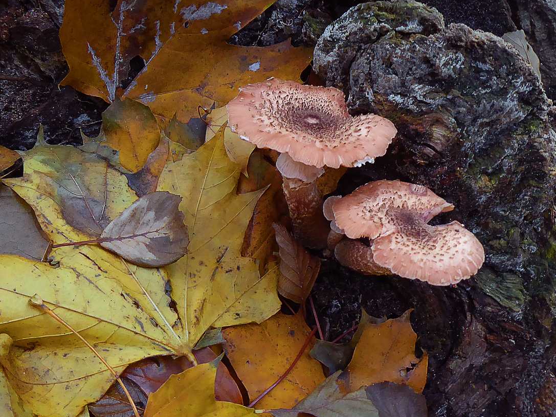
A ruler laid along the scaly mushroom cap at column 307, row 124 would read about 7 cm.
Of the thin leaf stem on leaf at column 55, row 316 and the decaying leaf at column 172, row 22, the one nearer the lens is the thin leaf stem on leaf.
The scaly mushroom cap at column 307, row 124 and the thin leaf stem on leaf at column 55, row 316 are 12 cm apart.
